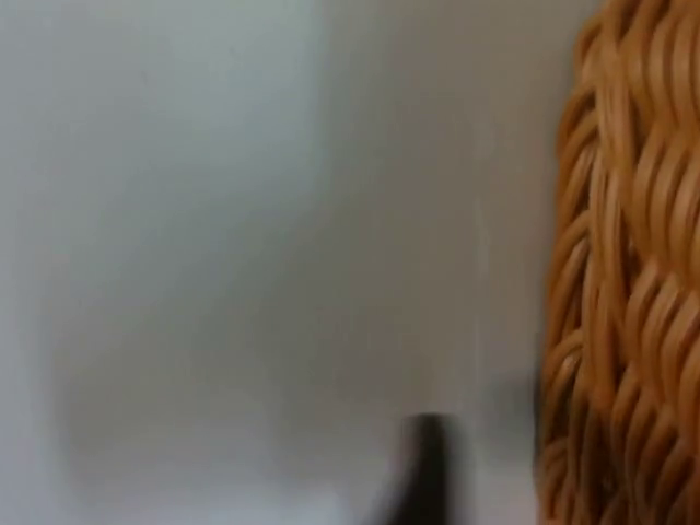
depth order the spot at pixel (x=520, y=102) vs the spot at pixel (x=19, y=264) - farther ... The spot at pixel (x=520, y=102).
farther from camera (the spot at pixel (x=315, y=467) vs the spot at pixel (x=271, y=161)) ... The spot at pixel (x=315, y=467).
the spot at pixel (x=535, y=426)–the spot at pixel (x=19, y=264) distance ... 11.3 cm.
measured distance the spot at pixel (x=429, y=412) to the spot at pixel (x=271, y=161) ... 6.3 cm.
